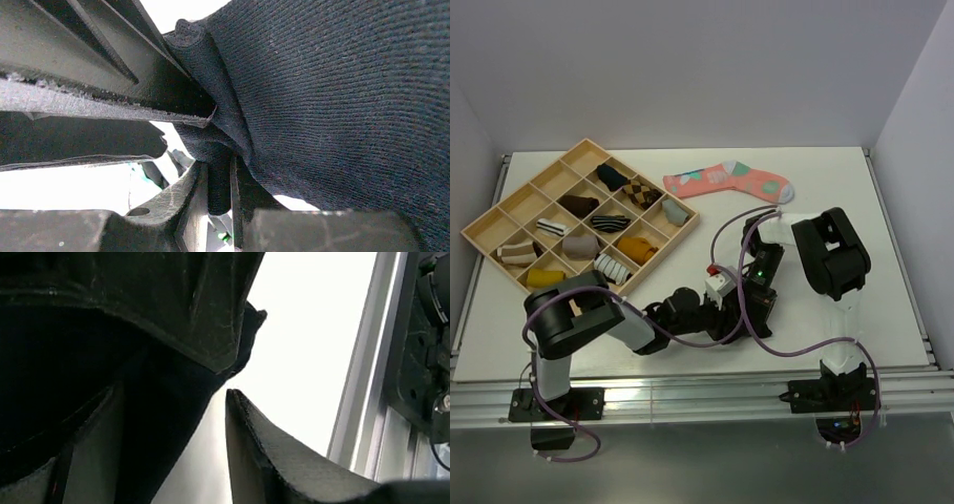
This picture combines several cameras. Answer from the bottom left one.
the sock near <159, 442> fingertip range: 2.9 cm
